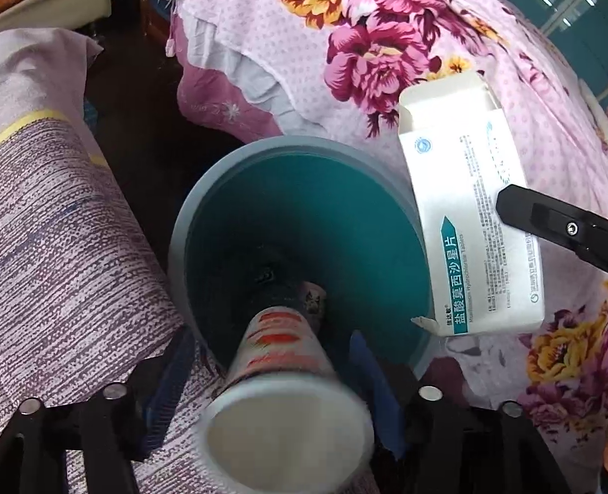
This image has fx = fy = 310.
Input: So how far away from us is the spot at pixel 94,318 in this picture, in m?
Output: 0.113
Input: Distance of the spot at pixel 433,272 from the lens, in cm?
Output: 14.2
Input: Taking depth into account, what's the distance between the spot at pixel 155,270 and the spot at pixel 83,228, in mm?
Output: 47
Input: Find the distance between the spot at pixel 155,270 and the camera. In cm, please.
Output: 15.3
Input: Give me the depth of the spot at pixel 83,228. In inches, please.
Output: 4.9
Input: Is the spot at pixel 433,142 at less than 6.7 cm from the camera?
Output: No
